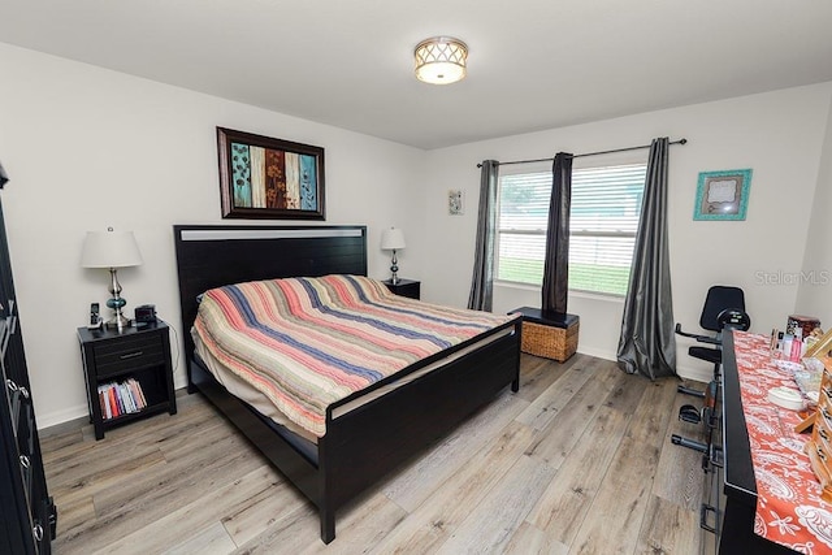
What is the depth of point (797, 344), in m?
1.720
